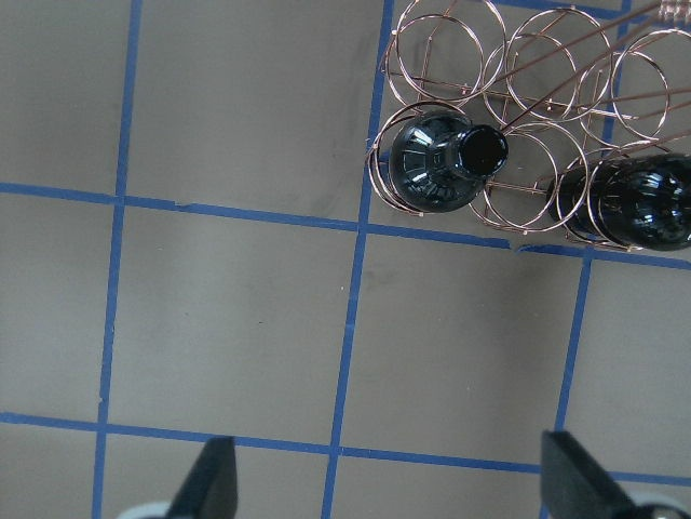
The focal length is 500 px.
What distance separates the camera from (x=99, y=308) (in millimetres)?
509

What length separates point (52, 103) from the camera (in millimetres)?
486

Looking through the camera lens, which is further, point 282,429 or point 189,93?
point 282,429

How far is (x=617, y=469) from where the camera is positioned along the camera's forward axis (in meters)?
0.545

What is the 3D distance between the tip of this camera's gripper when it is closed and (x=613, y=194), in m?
0.308

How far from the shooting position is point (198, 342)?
1.692ft

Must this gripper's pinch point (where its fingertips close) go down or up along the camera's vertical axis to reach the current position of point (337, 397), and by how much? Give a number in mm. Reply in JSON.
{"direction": "down", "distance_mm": 89}

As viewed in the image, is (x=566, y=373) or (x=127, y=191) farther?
(x=566, y=373)

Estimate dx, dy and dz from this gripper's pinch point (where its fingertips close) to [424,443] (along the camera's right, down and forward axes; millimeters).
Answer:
(67, 141, 376)

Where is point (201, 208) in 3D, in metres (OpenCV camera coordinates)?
(-0.151, -0.048, 0.501)

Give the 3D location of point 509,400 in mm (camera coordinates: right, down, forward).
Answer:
(168, 154, 533)

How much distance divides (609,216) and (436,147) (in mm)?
163

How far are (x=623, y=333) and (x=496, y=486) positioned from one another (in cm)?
21.4

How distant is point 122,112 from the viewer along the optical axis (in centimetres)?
48.9

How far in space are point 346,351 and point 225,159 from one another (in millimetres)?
232

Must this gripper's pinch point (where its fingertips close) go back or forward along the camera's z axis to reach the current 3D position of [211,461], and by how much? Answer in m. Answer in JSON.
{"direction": "back", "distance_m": 0.031}

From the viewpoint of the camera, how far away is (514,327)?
525mm

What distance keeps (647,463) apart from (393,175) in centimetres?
45.2

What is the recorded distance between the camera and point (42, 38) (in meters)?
0.479

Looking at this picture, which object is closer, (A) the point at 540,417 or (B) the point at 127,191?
(B) the point at 127,191

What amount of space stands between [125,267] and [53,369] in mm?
132

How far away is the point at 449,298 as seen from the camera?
51.9 centimetres

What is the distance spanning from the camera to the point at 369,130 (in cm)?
49.9

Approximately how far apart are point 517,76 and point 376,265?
0.237 m

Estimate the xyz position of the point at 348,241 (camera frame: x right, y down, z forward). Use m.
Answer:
(-0.004, -0.015, 0.510)
